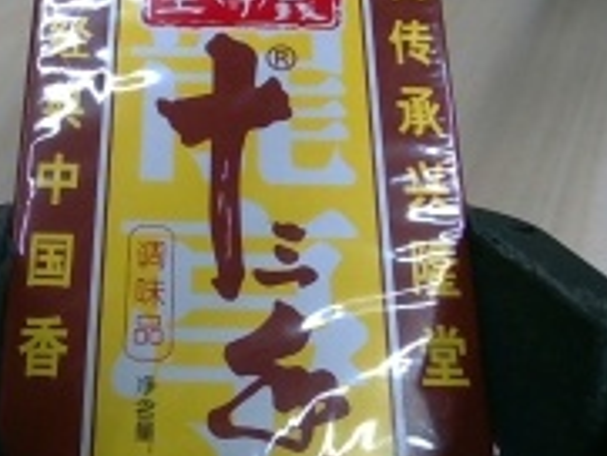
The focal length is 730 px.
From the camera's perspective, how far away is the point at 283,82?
0.291ft

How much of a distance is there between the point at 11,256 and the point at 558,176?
0.491 ft

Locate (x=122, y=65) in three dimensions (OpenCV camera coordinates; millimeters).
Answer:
(-22, -20, 86)

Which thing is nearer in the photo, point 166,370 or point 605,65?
point 166,370

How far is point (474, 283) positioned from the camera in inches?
3.41

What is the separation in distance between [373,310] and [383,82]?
28 millimetres

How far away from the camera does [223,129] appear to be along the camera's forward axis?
0.085m

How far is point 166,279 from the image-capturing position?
7.9 centimetres

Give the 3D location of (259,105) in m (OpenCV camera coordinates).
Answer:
(-0.005, -0.015, 0.087)

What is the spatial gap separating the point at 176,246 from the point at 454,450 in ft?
0.120

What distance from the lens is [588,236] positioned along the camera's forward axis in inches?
7.33

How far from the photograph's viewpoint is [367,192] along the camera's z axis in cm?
8.6

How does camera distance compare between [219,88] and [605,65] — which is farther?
[605,65]

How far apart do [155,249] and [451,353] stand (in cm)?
3.4

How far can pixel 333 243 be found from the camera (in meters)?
0.084

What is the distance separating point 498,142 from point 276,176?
0.404 ft

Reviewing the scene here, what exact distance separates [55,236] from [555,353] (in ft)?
0.174

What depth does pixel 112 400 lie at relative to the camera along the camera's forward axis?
0.248 feet

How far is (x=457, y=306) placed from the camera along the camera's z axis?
3.34 inches

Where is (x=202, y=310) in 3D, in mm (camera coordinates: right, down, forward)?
(-11, 9, 79)

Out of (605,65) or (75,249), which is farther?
(605,65)
